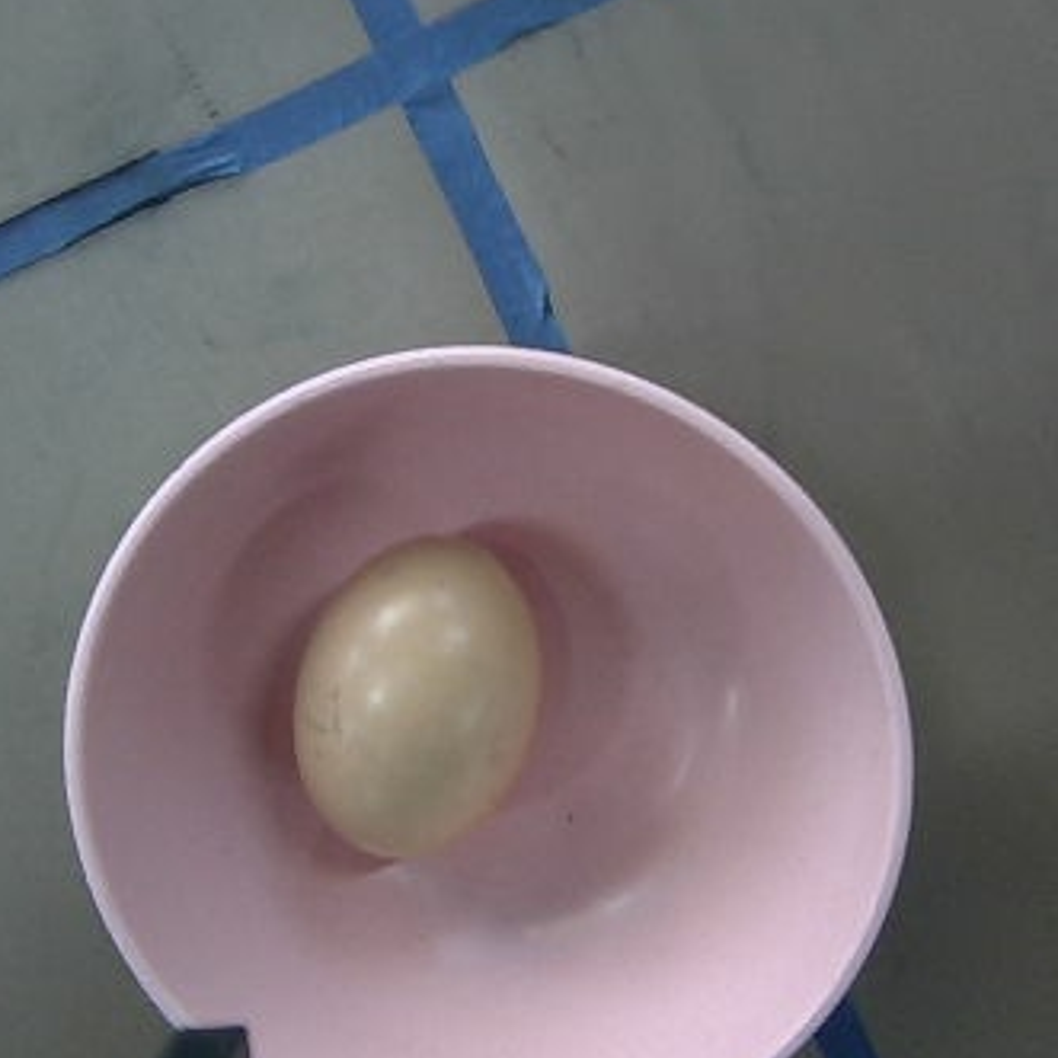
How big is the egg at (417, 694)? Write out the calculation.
Real size ≈ 5.5 cm
Edge pixels: (417, 541), (417, 855)
Apparent size = 855 - 541 = 314 px
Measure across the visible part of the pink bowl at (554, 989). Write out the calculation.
Real size ≈ 13.4 cm
Edge pixels: (68, 757), (909, 757)
Apparent size = 909 - 68 = 841 px
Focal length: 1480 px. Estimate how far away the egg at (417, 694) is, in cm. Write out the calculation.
Depth = focal length · real size / apparent size = 1480 · 5.5 / 314 = 25.9 cm
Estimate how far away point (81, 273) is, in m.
0.284
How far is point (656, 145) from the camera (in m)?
0.274
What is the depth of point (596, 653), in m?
0.284
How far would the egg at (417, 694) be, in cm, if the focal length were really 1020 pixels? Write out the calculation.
Depth = focal length · real size / apparent size = 1020 · 5.5 / 314 = 17.9 cm
